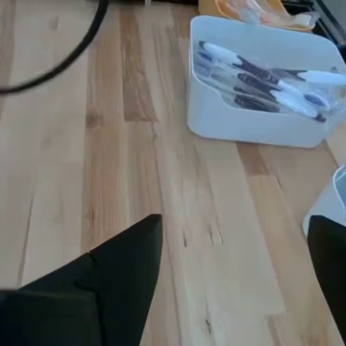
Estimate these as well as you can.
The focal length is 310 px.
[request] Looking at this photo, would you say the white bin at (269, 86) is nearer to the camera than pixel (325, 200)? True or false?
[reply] false
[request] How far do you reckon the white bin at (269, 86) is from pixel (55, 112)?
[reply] 25.2 cm
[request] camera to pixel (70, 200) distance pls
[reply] 31.2 cm
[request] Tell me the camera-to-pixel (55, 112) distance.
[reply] 37.5 cm
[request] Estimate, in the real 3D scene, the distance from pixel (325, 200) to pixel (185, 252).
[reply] 14.3 cm
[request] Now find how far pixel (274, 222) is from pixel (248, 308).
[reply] 9.5 cm
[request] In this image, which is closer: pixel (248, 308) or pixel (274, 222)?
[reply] pixel (248, 308)
